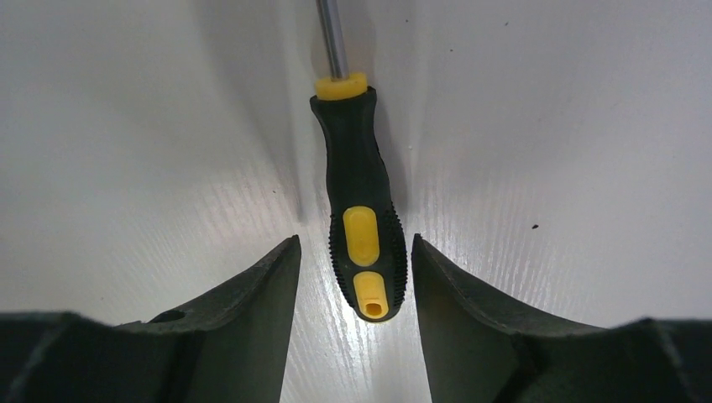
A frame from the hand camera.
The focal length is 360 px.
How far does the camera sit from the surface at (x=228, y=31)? about 11 centimeters
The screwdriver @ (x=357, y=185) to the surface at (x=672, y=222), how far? about 15 centimeters
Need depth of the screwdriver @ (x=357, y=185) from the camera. about 12 centimeters
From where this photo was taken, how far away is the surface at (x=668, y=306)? about 20 centimeters
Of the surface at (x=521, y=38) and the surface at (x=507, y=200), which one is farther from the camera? the surface at (x=507, y=200)
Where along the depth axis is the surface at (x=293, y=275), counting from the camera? about 13 centimeters
